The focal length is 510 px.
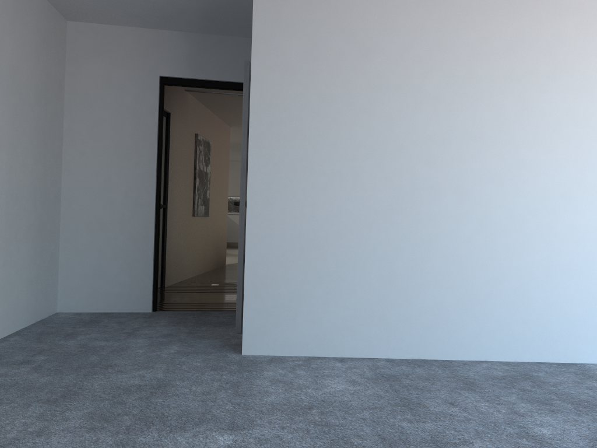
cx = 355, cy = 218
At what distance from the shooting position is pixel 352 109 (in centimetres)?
324

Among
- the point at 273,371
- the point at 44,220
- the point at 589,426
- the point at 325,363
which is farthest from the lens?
the point at 44,220

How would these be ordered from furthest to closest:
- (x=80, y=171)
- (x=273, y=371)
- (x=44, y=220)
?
(x=80, y=171) → (x=44, y=220) → (x=273, y=371)

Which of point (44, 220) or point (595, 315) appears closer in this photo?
point (595, 315)

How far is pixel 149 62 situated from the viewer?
4521mm

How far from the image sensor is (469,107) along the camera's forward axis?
3.26m

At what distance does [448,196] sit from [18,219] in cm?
300

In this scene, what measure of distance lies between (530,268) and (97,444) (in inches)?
99.9

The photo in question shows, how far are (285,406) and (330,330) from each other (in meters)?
0.91

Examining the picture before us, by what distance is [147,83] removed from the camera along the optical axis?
4522 mm

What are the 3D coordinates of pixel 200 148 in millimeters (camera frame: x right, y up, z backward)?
(-2215, 1009, -7349)

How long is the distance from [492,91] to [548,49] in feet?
1.49

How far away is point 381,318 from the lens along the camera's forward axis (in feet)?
10.6

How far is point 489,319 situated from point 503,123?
4.11 feet

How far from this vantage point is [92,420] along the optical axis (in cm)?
212

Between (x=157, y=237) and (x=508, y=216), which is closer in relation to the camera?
(x=508, y=216)

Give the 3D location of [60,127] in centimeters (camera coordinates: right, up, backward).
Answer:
(-248, 77, -433)

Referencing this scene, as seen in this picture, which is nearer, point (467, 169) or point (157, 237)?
point (467, 169)

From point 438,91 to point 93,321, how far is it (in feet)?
10.4

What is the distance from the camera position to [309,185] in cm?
323

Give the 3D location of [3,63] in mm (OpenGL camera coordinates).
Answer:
(-2296, 1017, -3355)

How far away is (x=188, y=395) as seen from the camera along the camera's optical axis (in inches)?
96.9

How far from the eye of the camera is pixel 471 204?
3.26 metres
